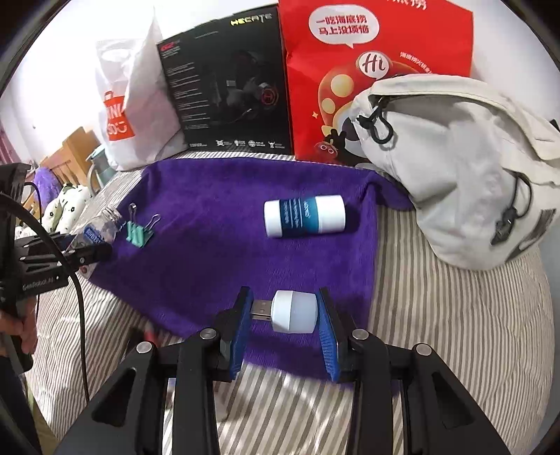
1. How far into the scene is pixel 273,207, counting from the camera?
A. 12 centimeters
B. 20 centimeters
B
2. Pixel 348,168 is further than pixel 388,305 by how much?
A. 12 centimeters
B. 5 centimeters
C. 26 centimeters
B
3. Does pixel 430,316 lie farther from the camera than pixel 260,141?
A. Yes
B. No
B
